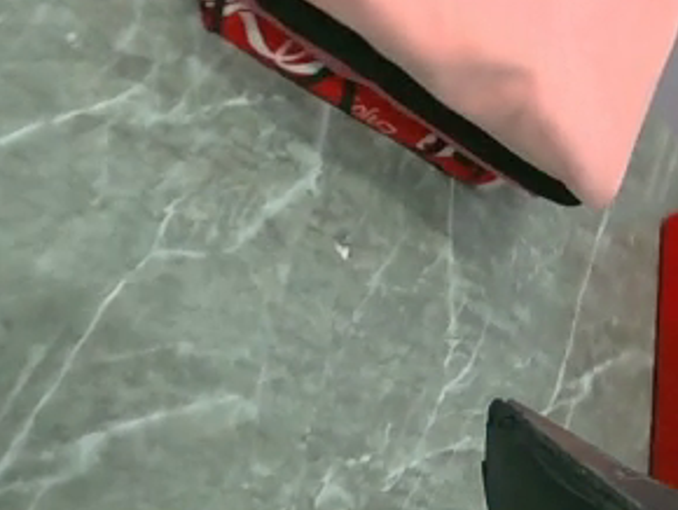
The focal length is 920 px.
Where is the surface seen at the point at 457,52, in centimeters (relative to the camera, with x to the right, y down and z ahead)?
(5.2, -9.1, 42.4)

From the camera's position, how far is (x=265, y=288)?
45.0cm

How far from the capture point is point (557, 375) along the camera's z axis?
0.613 metres

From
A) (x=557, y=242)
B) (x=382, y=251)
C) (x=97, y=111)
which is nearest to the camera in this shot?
(x=97, y=111)

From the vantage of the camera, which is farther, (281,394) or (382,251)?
(382,251)

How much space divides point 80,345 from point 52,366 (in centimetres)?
1.6

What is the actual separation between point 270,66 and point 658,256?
400 mm

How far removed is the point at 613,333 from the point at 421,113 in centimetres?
27.1

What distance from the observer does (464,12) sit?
422mm

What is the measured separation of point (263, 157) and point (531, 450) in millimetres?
357

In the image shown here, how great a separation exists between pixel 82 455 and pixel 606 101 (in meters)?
0.310

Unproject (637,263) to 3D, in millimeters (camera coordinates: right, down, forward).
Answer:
(225, 7, 718)

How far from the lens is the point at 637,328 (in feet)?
2.287

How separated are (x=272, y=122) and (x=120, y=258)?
12.4 cm

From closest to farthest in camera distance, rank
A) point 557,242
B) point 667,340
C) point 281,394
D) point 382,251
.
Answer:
1. point 281,394
2. point 382,251
3. point 557,242
4. point 667,340

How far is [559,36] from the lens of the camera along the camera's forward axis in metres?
0.460

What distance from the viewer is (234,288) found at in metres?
0.437

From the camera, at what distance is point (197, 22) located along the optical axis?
0.458 m

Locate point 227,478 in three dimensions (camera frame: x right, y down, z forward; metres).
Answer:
(-0.051, 0.102, 0.409)

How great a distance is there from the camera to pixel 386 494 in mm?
478

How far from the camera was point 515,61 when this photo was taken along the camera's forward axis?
436mm

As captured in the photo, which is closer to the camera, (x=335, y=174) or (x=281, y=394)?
(x=281, y=394)

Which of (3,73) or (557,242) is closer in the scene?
(3,73)
